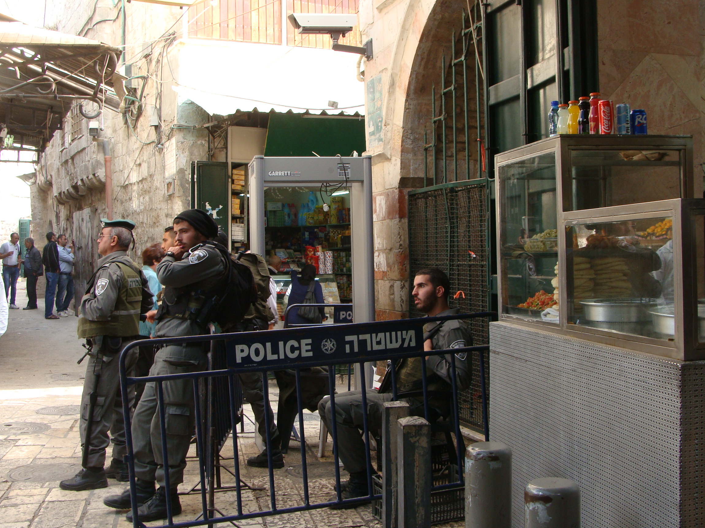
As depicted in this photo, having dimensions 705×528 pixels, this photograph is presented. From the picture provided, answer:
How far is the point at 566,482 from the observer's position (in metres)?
2.42

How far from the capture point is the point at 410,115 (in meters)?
6.82

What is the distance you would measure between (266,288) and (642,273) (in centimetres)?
349

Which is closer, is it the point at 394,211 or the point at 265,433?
the point at 265,433

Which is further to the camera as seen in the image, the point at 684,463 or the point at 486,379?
the point at 486,379

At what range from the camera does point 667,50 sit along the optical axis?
14.3 feet

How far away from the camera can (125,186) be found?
1496 cm

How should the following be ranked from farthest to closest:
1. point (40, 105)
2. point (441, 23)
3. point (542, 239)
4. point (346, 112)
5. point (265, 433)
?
point (40, 105), point (346, 112), point (441, 23), point (265, 433), point (542, 239)

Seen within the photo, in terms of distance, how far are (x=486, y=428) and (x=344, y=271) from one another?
585 cm

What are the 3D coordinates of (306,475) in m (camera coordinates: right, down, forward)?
(-0.26, 1.19, 3.68)

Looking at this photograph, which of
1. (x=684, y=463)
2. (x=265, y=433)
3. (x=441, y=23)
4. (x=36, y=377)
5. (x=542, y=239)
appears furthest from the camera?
(x=36, y=377)

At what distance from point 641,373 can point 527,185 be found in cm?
128

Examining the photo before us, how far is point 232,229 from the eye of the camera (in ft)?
35.3

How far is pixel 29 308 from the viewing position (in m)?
17.4

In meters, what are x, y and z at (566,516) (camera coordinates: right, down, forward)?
(0.77, 0.91, 2.37)

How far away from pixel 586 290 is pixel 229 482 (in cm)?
293

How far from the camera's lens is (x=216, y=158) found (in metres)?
11.3

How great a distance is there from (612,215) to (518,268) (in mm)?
872

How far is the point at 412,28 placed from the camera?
6.59 m

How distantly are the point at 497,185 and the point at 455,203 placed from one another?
89.0 inches

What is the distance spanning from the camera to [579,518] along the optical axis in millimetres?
2429

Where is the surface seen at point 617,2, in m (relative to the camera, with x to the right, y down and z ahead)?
(1.68, -1.66, 4.14)
